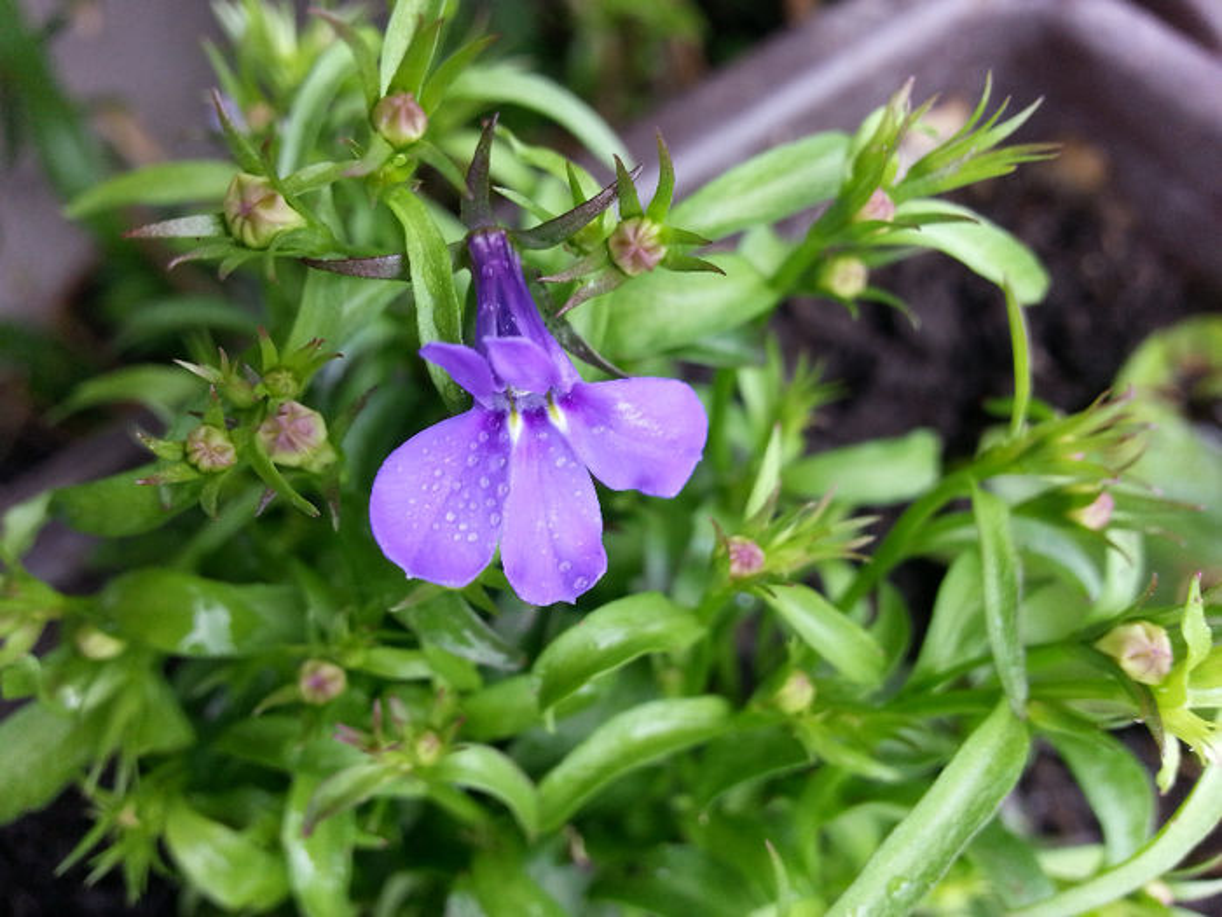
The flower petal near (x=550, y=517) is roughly 0.2 inches across.
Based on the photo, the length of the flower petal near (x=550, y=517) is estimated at 0.4 inches.
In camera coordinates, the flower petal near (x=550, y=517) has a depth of 3.5 inches.
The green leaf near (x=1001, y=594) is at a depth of 3.9 inches.
